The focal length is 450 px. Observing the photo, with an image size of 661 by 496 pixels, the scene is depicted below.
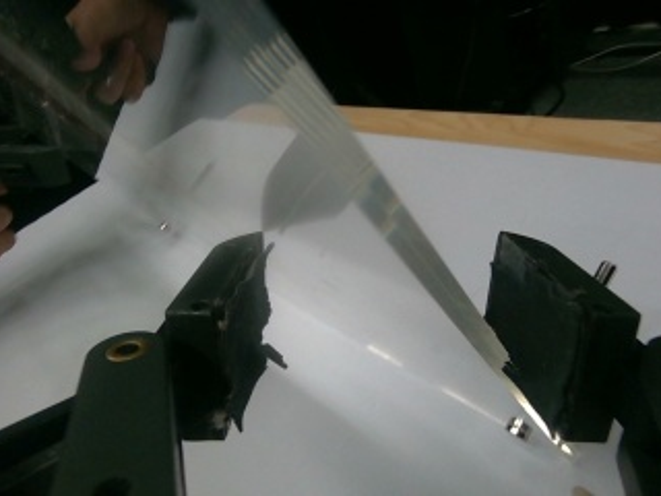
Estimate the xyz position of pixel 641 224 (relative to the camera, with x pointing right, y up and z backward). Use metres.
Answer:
(0.150, 0.011, -0.213)

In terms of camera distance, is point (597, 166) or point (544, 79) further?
point (544, 79)

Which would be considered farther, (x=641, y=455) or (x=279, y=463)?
(x=279, y=463)

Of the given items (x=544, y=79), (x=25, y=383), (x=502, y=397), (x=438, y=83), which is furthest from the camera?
(x=544, y=79)

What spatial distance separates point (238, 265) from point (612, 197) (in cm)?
22.4

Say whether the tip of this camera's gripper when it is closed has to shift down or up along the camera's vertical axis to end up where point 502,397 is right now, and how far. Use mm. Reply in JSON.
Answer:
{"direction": "down", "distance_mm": 50}

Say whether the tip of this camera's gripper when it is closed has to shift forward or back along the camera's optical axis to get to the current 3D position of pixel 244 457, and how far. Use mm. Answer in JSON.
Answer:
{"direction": "forward", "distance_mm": 78}

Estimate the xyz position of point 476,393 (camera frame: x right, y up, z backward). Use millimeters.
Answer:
(58, -58, -178)

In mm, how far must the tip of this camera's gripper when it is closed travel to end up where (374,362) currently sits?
105

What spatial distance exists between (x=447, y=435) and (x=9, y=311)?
384 mm

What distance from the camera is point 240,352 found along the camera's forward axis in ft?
0.267

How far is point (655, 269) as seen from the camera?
19.2 cm

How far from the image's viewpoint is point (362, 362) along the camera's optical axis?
0.687 ft

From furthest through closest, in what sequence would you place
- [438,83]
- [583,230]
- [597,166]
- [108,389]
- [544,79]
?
[544,79]
[438,83]
[597,166]
[583,230]
[108,389]

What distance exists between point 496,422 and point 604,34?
206.1cm

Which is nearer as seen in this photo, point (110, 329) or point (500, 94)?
point (110, 329)

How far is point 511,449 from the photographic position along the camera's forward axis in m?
0.157

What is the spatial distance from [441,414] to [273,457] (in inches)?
2.80

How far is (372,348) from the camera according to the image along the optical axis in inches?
8.41

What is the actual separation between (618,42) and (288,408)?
2004 mm

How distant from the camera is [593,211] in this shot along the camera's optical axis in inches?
9.08

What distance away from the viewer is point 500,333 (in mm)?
97

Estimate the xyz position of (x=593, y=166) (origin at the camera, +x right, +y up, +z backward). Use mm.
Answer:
(153, 47, -258)

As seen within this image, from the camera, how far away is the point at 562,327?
0.075m

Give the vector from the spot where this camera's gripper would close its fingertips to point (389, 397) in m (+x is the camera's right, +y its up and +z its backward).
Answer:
(0.015, -0.055, -0.078)

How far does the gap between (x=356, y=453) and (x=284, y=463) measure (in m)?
0.031

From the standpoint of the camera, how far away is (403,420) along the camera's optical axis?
0.180 meters
